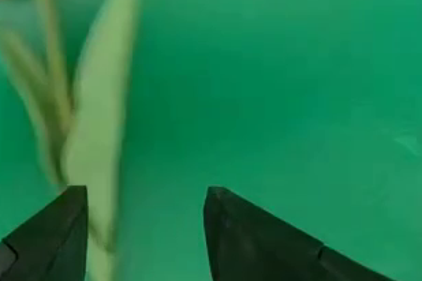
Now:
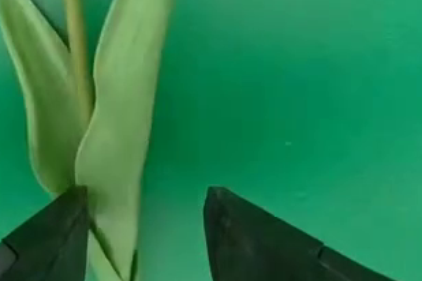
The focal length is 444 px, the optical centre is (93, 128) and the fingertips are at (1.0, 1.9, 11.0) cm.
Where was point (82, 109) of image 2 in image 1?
[66, 116]
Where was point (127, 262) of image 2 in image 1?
[106, 230]
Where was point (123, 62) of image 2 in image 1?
[94, 89]
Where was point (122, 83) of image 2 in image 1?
[94, 105]
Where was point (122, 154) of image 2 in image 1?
[100, 154]
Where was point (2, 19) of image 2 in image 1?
out of view
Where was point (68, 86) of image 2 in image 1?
[56, 100]
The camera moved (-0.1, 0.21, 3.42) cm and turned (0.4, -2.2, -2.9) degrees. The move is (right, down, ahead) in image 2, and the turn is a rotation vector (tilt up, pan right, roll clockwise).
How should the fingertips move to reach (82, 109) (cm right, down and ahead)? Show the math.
Match in image 1: (66, 116)
Lens distortion: small
With the camera's turn undone = (66, 116) rotated by (-0.4, 2.2, 2.9) degrees = (84, 118)
Parallax in y = 118 - 109 = 9 px, too small to triangulate
Estimated depth ≈ 11.9 cm
Right of the camera = (x - centre x) * depth / focal length = (82 - 93) * 11.9 / 444 = -0.3 cm
Down from the camera = (y - centre y) * depth / focal length = (109 - 128) * 11.9 / 444 = -0.5 cm
From the fingertips = (right, down, depth) - fingertips = (-0.3, -0.5, 11.9) - (1.0, 1.9, 11.0) = (-1.3, -2.4, 0.9) cm
Is that point where the fingertips would close? no
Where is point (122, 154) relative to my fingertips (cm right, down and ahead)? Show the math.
Match in image 1: (100, 154)
Lens distortion: small, but there's too little parallax to triangulate reliably
Estimated depth ≈ 11.9 cm
Right of the camera = (x - centre x) * depth / focal length = (122 - 93) * 11.9 / 444 = 0.8 cm
Down from the camera = (y - centre y) * depth / focal length = (154 - 128) * 11.9 / 444 = 0.7 cm
From the fingertips = (right, down, depth) - fingertips = (0.8, 0.7, 11.9) - (1.0, 1.9, 11.0) = (-0.2, -1.2, 0.9) cm
Is that point where the fingertips would close? maybe
